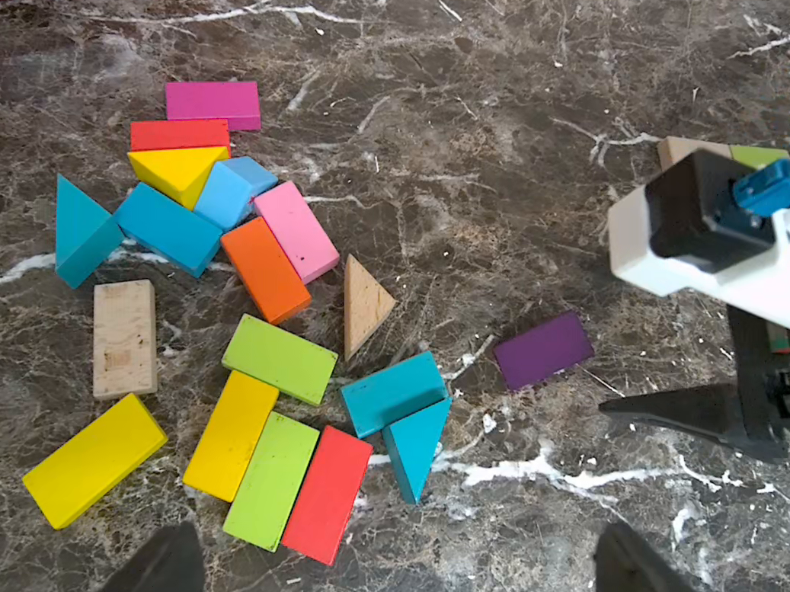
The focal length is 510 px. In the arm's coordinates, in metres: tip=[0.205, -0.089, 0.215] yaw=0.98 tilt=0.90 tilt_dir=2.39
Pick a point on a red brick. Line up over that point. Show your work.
Red brick: at (327, 492)
Going straight down, the gripper lands at: (320, 518)
Error right in the picture ≈ 0.003 m
Error up in the picture ≈ 0.012 m
Picture right, in the arm's axes = (cos(yaw), sin(yaw)) = (cos(0.98), sin(0.98)) = (0.557, 0.830)
Picture up, in the arm's axes = (-sin(yaw), cos(yaw)) = (-0.830, 0.557)
Move = error right · picture right + error up · picture up = 0.003 · (0.557, 0.830) + 0.012 · (-0.830, 0.557) = (-0.008, 0.009) m
Goal = tip + move = (0.205, -0.089) + (-0.008, 0.009) = (0.197, -0.080) m
Length of the move = √((-0.008)² + 0.009²) = 0.012 m
Lined up before moving (within 0.02 m)? 0.012 < 0.02, so yes
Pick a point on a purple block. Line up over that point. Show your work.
Purple block: at (544, 349)
Going straight down, the gripper lands at: (320, 518)
Error right in the picture ≈ 0.144 m
Error up in the picture ≈ 0.094 m
Picture right, in the arm's axes = (cos(yaw), sin(yaw)) = (cos(0.98), sin(0.98)) = (0.557, 0.830)
Picture up, in the arm's axes = (-sin(yaw), cos(yaw)) = (-0.830, 0.557)
Move = error right · picture right + error up · picture up = 0.144 · (0.557, 0.830) + 0.094 · (-0.830, 0.557) = (0.002, 0.172) m
Goal = tip + move = (0.205, -0.089) + (0.002, 0.172) = (0.207, 0.083) m
Length of the move = √(0.002² + 0.172²) = 0.172 m
Lined up before moving (within 0.02 m)? 0.172 ≥ 0.02, so no
